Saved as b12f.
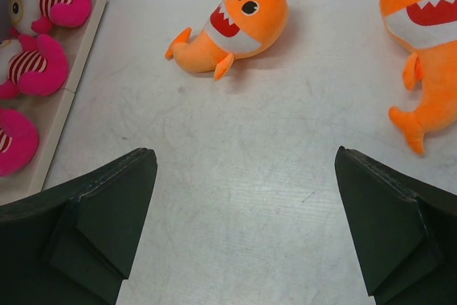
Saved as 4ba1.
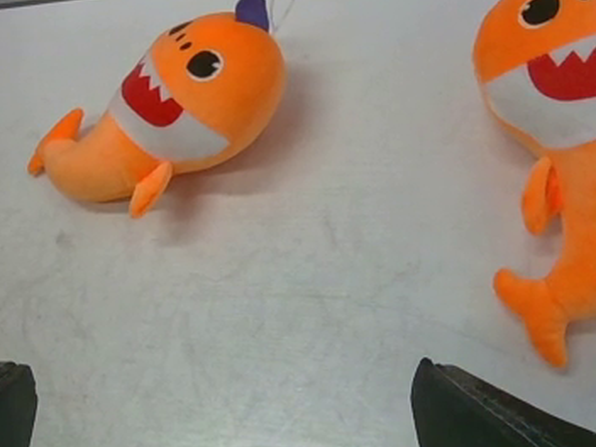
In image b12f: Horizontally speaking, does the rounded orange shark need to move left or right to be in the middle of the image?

Left

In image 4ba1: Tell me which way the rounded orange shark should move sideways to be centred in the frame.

Right

